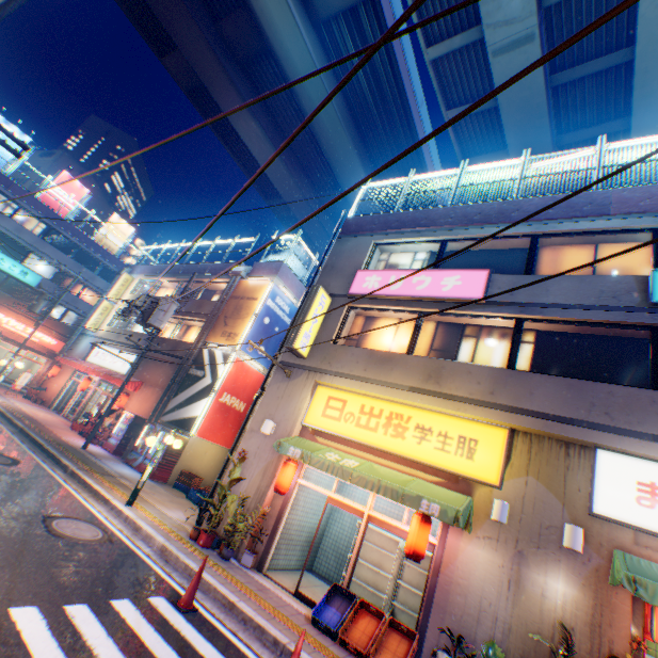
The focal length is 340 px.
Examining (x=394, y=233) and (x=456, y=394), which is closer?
(x=456, y=394)

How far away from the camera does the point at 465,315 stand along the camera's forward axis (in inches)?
394

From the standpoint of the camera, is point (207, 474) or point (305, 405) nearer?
point (305, 405)

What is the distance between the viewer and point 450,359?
32.9 ft

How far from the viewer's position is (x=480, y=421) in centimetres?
831

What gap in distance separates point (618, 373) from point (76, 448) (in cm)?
1931

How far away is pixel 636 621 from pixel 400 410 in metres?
5.62

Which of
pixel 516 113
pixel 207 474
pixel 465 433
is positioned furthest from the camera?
pixel 516 113

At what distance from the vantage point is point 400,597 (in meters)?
9.72

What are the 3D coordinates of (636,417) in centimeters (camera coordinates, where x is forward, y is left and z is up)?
(691, -626, -181)

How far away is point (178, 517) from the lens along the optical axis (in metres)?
10.8

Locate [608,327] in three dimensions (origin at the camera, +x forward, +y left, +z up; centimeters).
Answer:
(830, -682, 2)

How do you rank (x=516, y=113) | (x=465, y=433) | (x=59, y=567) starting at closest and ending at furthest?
(x=59, y=567) < (x=465, y=433) < (x=516, y=113)

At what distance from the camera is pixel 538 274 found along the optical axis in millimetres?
10181

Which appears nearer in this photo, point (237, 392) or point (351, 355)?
point (351, 355)

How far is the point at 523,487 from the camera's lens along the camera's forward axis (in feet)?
24.2

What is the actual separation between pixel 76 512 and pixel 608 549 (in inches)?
462

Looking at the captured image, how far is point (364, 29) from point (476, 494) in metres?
24.7

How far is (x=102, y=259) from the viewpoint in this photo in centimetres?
3781

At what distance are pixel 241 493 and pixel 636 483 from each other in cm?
948

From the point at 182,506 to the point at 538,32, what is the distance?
24663 millimetres

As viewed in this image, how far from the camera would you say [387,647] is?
22.1 ft

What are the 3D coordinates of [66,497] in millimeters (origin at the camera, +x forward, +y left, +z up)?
(9226, 7099, -4572)
